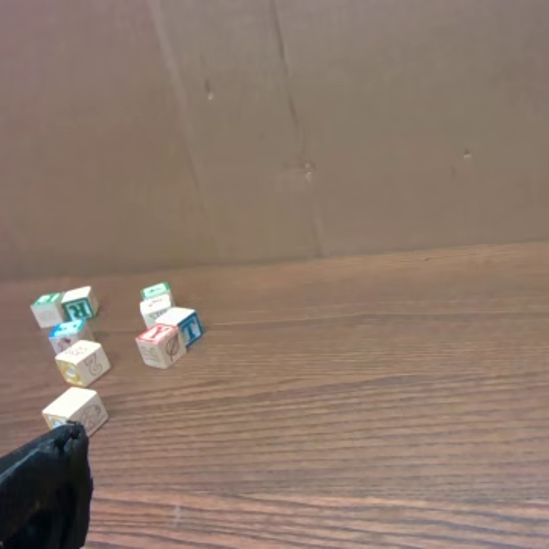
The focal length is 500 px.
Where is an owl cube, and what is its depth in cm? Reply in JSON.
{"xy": [81, 360], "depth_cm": 45.4}
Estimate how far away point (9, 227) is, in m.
0.750
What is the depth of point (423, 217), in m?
0.610
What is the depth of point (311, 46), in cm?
54.3
